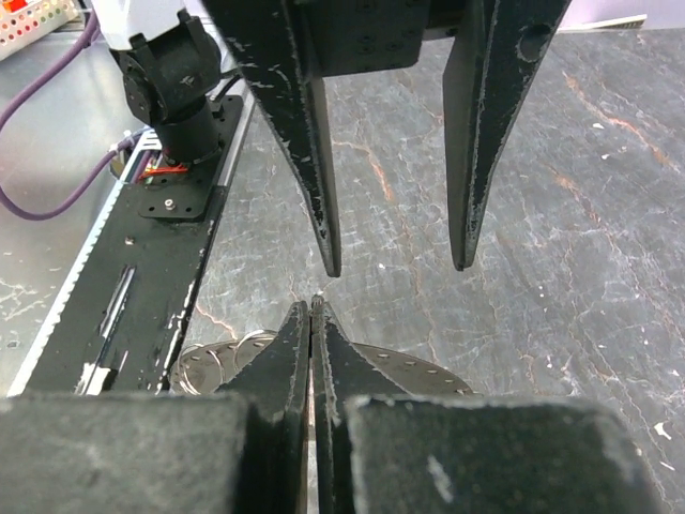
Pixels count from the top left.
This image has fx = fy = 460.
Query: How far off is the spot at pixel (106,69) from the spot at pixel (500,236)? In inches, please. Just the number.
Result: 22.8
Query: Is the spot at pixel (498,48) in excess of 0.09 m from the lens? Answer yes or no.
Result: Yes.
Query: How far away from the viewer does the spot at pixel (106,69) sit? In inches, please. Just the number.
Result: 25.1
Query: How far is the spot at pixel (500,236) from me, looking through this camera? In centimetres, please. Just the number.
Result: 42.0
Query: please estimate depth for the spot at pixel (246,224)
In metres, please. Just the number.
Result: 0.448
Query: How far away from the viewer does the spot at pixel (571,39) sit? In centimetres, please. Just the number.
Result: 59.6
